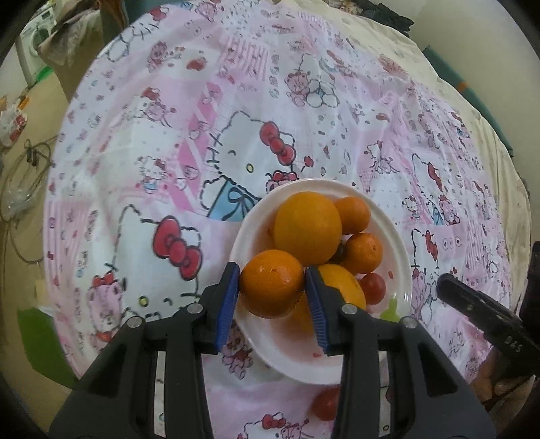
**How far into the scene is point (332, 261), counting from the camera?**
0.193 m

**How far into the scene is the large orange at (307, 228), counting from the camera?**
0.148 m

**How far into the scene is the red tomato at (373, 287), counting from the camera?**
0.178 m

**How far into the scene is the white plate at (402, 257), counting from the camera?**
0.203 m

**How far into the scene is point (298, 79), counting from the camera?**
0.275 m

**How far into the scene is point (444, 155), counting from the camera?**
0.339 m

